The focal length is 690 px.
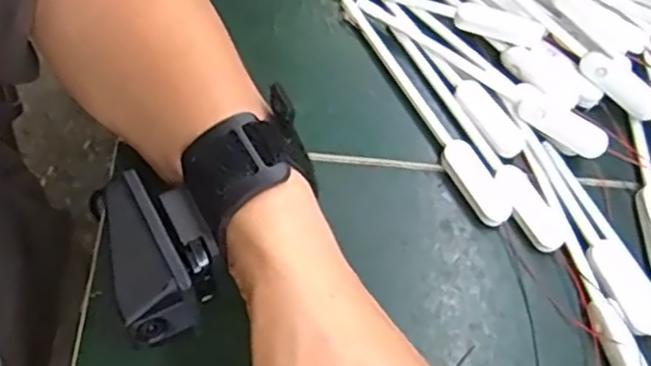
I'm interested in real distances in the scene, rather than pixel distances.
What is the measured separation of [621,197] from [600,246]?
0.037 metres

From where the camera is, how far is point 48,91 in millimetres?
1119

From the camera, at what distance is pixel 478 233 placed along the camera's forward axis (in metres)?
0.340

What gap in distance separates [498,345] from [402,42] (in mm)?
161

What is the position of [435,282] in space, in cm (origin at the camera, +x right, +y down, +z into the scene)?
(5.1, 4.7, 32.6)

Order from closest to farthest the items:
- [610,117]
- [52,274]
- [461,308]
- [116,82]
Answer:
[116,82]
[461,308]
[610,117]
[52,274]

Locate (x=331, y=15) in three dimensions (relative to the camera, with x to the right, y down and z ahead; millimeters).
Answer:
(3, -91, 372)

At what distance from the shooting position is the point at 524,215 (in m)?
0.332

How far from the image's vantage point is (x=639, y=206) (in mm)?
343

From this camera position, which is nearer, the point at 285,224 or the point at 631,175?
the point at 285,224

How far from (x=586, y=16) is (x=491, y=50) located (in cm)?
4.9

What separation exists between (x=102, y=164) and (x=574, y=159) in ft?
2.943

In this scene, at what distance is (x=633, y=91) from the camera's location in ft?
1.147

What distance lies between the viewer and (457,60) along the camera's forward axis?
35.7cm

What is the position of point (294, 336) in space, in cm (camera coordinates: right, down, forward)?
(-1.0, 4.8, 21.8)

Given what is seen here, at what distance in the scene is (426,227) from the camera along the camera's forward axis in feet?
1.101

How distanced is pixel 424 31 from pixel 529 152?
3.31 inches

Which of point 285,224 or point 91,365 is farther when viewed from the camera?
point 91,365

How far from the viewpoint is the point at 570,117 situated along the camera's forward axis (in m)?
0.340

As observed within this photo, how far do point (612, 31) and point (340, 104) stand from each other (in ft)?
0.468

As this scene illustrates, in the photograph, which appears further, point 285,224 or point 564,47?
point 564,47

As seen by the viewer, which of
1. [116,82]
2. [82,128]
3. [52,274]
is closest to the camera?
[116,82]

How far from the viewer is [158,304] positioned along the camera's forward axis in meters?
0.241
